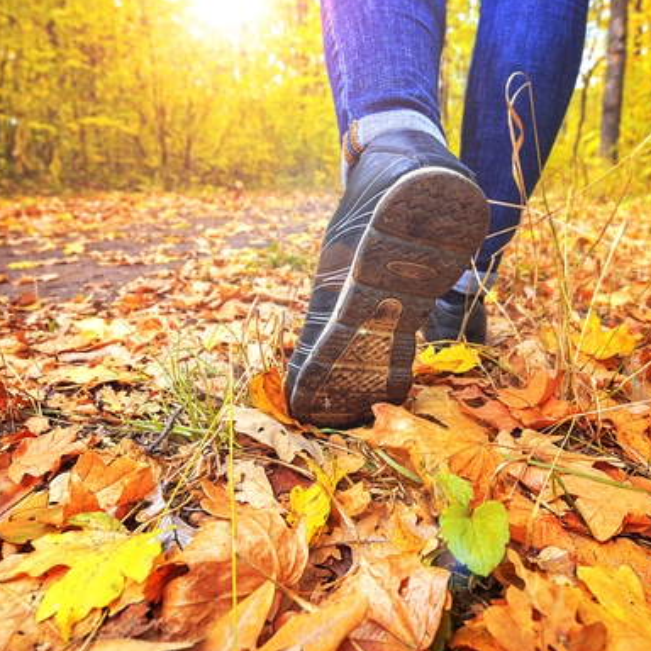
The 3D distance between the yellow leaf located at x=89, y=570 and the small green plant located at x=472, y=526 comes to 10 inches.
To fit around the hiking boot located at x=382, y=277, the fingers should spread 4 inches.
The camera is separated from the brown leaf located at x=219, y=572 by 15 inches.
